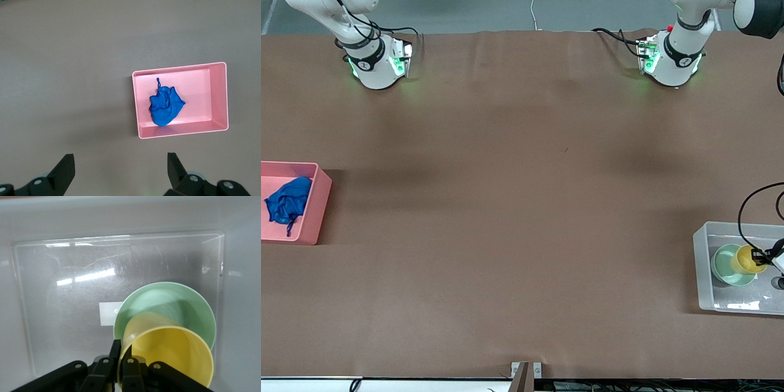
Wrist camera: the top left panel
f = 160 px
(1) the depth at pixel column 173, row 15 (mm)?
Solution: 602
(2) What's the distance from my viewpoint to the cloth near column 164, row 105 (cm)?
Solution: 61.6
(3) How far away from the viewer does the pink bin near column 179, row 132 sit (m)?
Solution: 0.577
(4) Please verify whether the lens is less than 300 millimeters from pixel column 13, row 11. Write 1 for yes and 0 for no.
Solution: 0
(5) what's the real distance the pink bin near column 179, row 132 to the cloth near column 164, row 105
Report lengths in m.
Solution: 0.113
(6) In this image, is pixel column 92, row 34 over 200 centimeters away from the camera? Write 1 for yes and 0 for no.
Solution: 0
